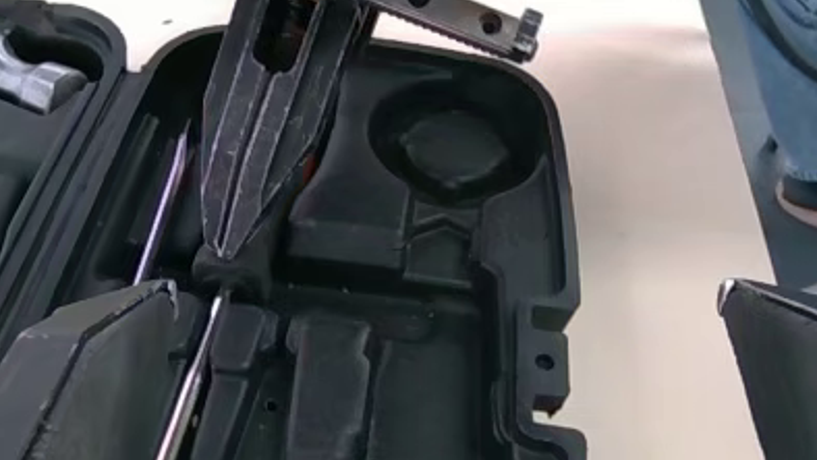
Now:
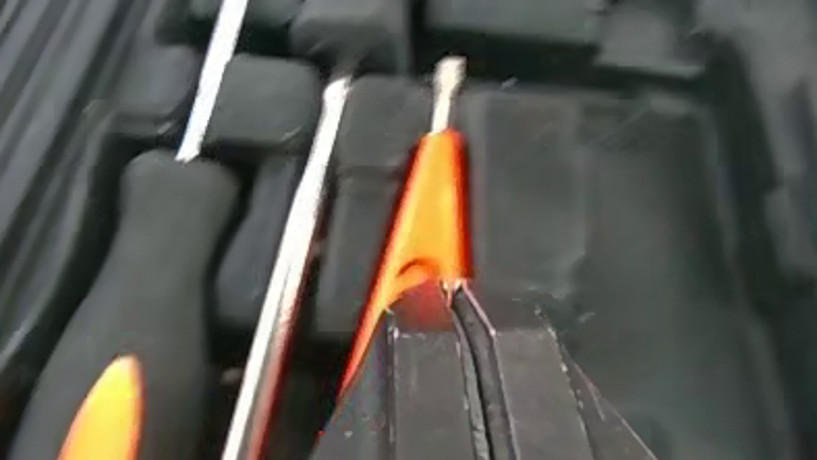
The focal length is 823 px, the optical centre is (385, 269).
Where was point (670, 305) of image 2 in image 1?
[427, 456]
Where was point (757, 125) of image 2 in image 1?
[495, 332]
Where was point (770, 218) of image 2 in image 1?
[492, 399]
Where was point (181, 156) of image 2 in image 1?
hidden
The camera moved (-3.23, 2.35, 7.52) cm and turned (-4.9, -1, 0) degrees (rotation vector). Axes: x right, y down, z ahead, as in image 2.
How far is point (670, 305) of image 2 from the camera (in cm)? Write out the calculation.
Same point in image 1: (427, 456)
Lens distortion: small
With the camera's turn undone = (427, 456) rotated by (4.9, 1, 0) degrees = (441, 383)
Shift in x = 441 - 670 = -229 px
Pixels from centre = 441 - 385 = 56 px
Depth = (focal length · move right - pixels from centre · move ahead) / shift = (823 · (-3.23) - 56 · 7.52) / (-229) = (-2658.29 - 421.12) / (-229) = -3079.41 / (-229) = 13.4 cm
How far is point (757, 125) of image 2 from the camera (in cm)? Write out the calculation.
Same point in image 1: (495, 332)
Lens distortion: small
With the camera's turn undone = (495, 332) rotated by (4.9, 1, 0) degrees = (509, 262)
Shift in x = 509 - 757 = -248 px
Pixels from centre = 509 - 385 = 124 px
Depth = (focal length · move right - pixels from centre · move ahead) / shift = (823 · (-3.23) - 124 · 7.52) / (-248) = (-2658.29 - 932.48) / (-248) = -3590.77 / (-248) = 14.5 cm
